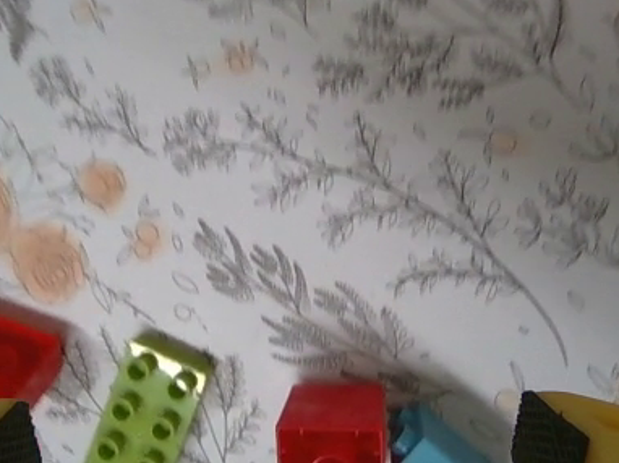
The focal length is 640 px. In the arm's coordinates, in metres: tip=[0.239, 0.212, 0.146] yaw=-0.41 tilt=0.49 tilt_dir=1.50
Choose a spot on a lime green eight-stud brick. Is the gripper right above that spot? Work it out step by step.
Lime green eight-stud brick: at (162, 374)
Going straight down, the gripper lands at: (336, 292)
Gap right in the picture ≈ -0.062 m
Gap up in the picture ≈ -0.029 m
Picture right, in the arm's axes = (cos(yaw), sin(yaw)) = (cos(-0.41), sin(-0.41)) = (0.917, -0.399)
Picture up, in the arm's axes = (-sin(yaw), cos(yaw)) = (0.399, 0.917)
Move = gap right × picture right + gap up × picture up = -0.062 × (0.917, -0.399) + (-0.029) × (0.399, 0.917) = (-0.068, -0.002) m
New position = tip + move = (0.239, 0.212) + (-0.068, -0.002) = (0.171, 0.210) m
Distance to move = √((-0.068)² + (-0.002)²) = 0.068 m
Lined up (within 0.02 m)? 0.068 ≥ 0.02, so no
